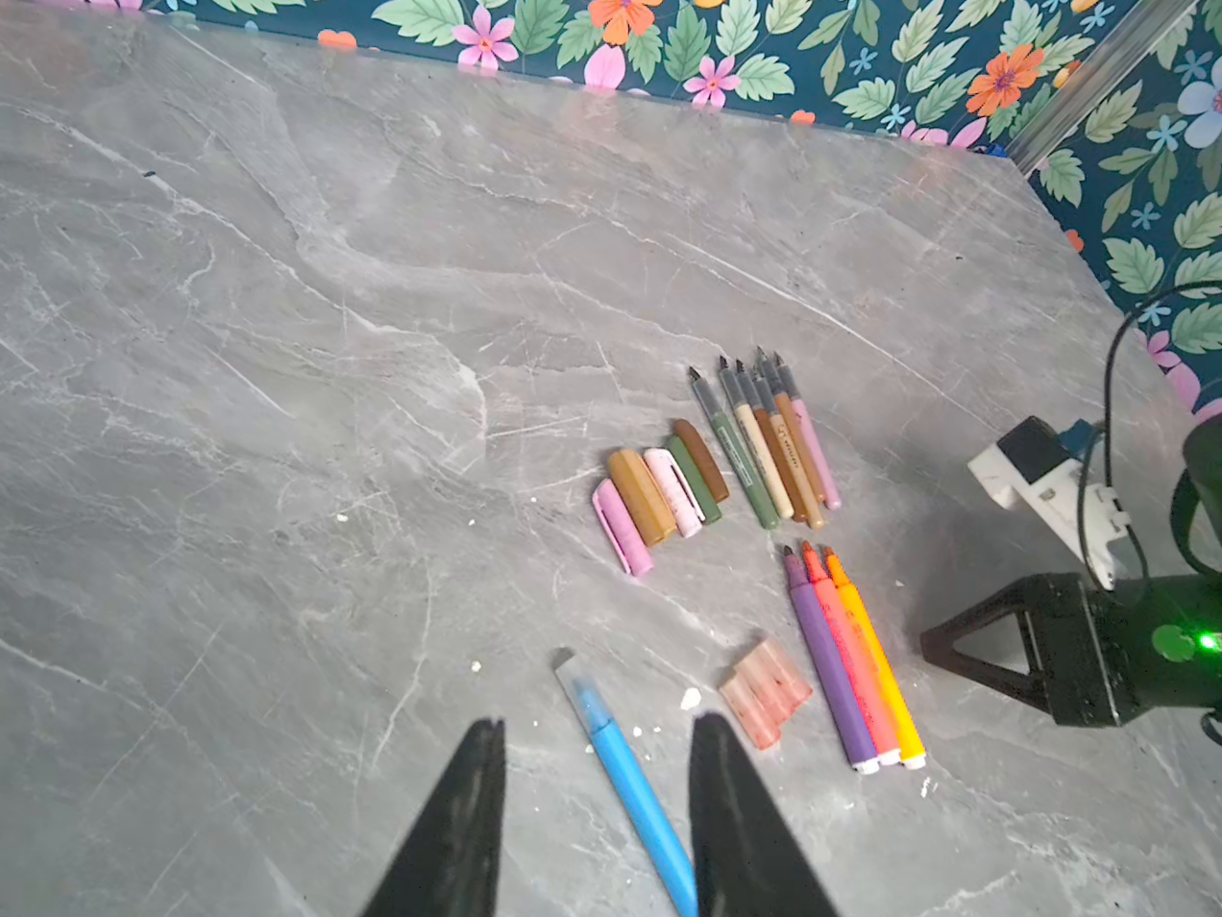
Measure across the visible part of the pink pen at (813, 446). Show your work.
True size ≈ 11.2 cm
Edge pixels: (783, 361), (835, 508)
Apparent size = √((835 - 783)² + (508 - 361)²) = 156 px
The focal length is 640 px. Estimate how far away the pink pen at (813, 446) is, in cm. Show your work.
Distance = focal length · true size / apparent size = 640 · 11.2 / 156 = 45.9 cm
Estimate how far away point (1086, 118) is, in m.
0.807
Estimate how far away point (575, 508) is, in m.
0.398
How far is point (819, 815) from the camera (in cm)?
34.8
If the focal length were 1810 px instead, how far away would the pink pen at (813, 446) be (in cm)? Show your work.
Distance = focal length · true size / apparent size = 1810 · 11.2 / 156 = 129.9 cm
